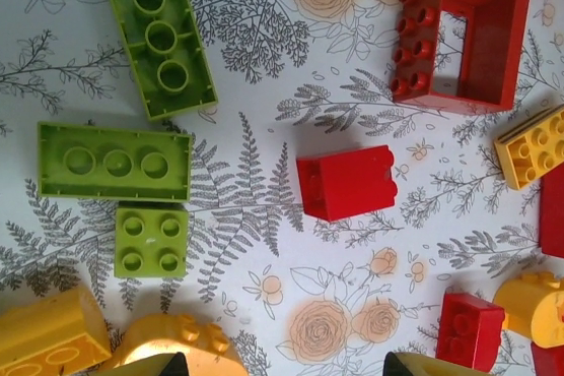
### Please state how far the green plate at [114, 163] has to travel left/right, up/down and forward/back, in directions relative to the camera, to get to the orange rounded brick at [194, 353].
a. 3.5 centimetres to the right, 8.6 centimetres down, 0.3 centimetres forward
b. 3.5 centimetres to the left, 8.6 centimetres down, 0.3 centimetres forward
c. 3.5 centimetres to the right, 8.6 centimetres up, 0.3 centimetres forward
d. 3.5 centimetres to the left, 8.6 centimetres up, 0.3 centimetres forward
a.

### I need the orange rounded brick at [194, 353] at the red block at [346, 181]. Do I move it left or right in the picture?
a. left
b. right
b.

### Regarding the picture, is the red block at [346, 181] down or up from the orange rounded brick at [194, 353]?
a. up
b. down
a.

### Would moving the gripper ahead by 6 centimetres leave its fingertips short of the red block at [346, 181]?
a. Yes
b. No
a.

